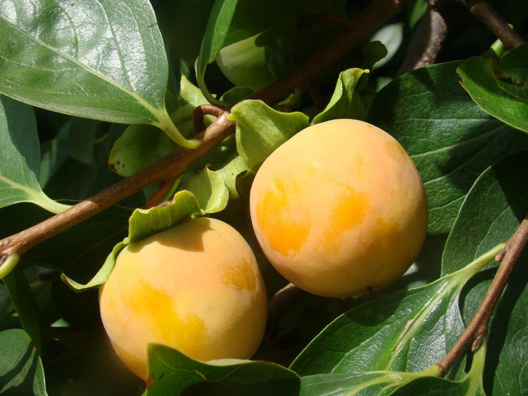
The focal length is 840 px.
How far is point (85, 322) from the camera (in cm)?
33.7
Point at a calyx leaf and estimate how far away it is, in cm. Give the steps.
Pixel: (143, 231)
Edge pixels: (70, 286), (192, 194)
Size in the image = sqrt((192 - 70)**2 + (286 - 194)**2) = 153 px
Physical size ~ 5.1 cm
Depth = focal length * physical size / size in the image = 840 * 5.1 / 153 = 28.0 cm
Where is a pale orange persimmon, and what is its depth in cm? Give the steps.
Pixel: (340, 208)
Edge pixels: (276, 149), (405, 269)
Size in the image = sqrt((405 - 276)**2 + (269 - 149)**2) = 176 px
Physical size ~ 5.5 cm
Depth = focal length * physical size / size in the image = 840 * 5.5 / 176 = 26.2 cm
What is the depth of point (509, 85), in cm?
28.3
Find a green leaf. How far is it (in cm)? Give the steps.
Pixel: (394, 330)
Edge pixels: (296, 371), (502, 246)
Size in the image = sqrt((502 - 296)**2 + (371 - 246)**2) = 241 px
Physical size ~ 8.0 cm
Depth = focal length * physical size / size in the image = 840 * 8.0 / 241 = 27.9 cm
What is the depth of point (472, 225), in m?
0.286
